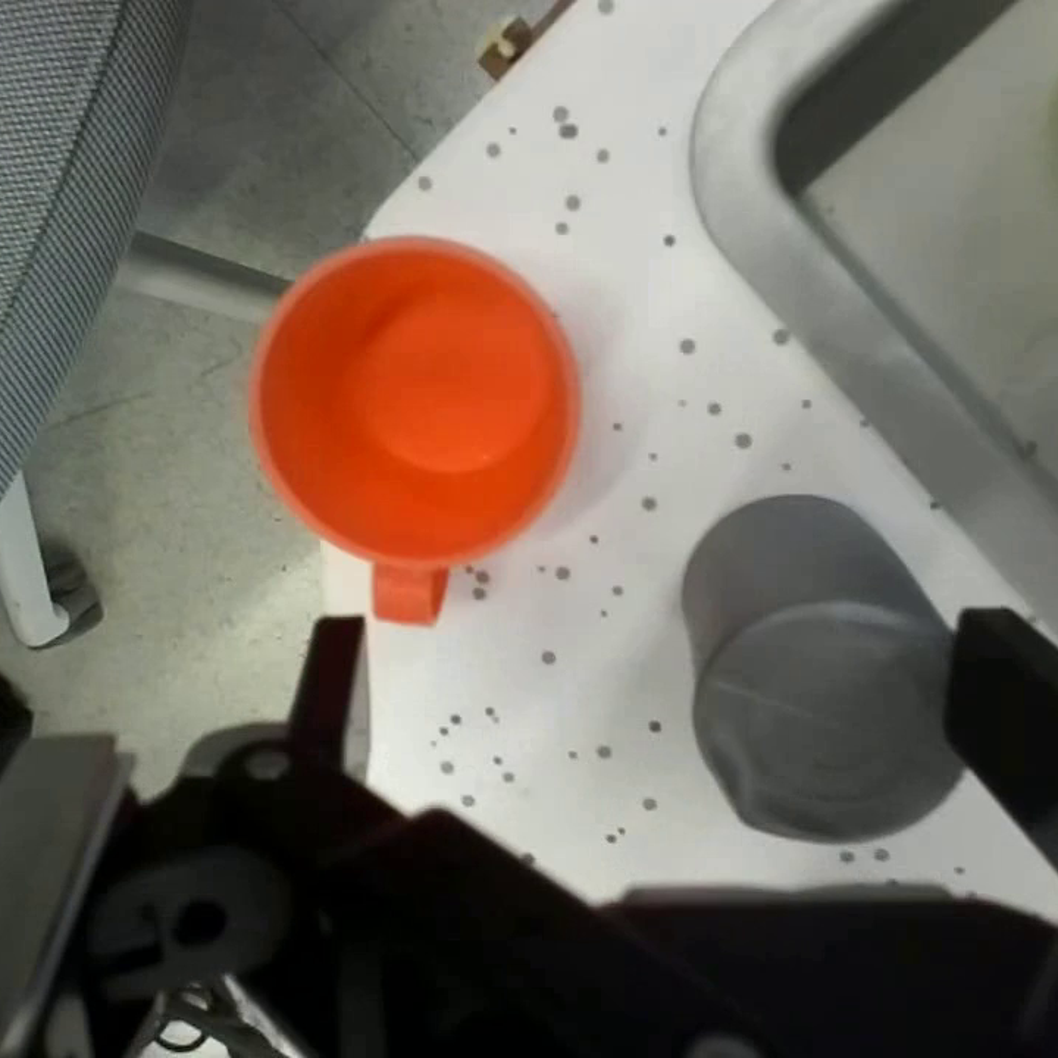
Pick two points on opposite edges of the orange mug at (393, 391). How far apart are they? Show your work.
Real size ~ 5.7 cm
Edge pixels: (290, 288), (527, 525)
Size in the image = sqrt((527 - 290)**2 + (525 - 288)**2) = 335 px
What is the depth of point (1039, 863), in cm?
23.2
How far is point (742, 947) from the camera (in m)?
0.089
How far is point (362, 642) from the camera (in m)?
0.146
